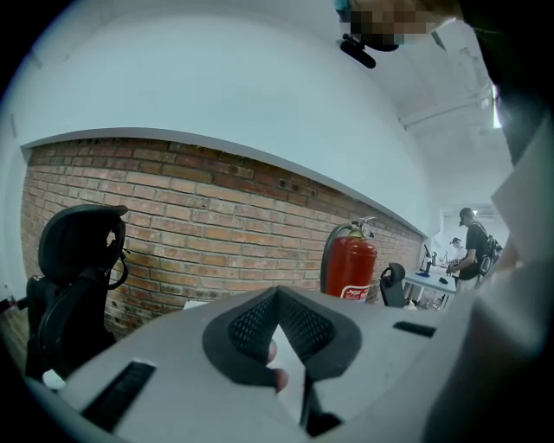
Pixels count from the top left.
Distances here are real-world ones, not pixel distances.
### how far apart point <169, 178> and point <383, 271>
Straight-line distance, point <169, 178> to point <383, 271>: 1842 millimetres.

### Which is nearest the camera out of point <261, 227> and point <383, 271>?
Of point <261, 227> and point <383, 271>, the lower depth value goes to point <261, 227>.

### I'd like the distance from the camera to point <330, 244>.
The camera sees point <330, 244> at a depth of 269 millimetres.

